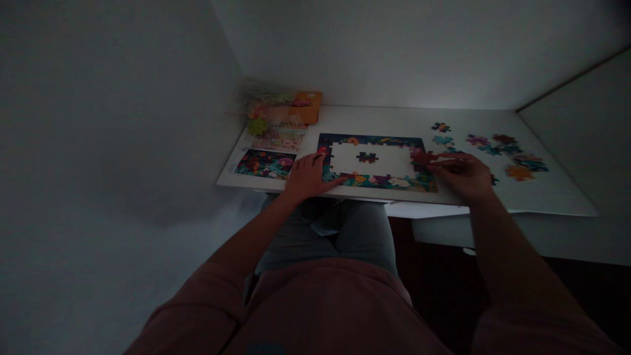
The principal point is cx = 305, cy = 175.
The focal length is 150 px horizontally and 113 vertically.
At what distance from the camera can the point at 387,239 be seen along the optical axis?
457 mm

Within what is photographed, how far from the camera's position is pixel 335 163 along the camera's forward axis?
1.399ft

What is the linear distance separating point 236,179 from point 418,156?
488 millimetres

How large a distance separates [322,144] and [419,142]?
28.8 centimetres

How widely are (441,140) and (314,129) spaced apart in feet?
1.252

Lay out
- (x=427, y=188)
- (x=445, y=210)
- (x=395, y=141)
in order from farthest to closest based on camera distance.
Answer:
(x=445, y=210)
(x=395, y=141)
(x=427, y=188)

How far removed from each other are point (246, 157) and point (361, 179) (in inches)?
13.11

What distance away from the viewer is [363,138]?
47.2 centimetres

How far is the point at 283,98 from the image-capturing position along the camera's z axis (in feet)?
1.501

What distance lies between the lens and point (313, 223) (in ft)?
2.577

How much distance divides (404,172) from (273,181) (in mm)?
351

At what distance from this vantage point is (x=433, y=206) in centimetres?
52.3

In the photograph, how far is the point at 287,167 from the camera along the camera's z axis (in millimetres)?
422

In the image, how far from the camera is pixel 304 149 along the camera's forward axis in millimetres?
455

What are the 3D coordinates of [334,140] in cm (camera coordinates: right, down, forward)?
(9.0, -14.5, 47.4)

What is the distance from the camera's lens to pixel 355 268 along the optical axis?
361 millimetres

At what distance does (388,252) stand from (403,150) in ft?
1.260

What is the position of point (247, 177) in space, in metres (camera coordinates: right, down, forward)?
(-0.160, 0.009, 0.417)

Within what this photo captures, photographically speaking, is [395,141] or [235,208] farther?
[235,208]

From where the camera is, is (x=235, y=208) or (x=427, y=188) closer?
(x=427, y=188)

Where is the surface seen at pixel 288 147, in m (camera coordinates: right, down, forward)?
(-0.051, -0.110, 0.461)

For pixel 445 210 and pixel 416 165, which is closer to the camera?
pixel 416 165

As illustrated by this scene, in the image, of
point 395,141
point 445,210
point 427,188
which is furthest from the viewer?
point 445,210
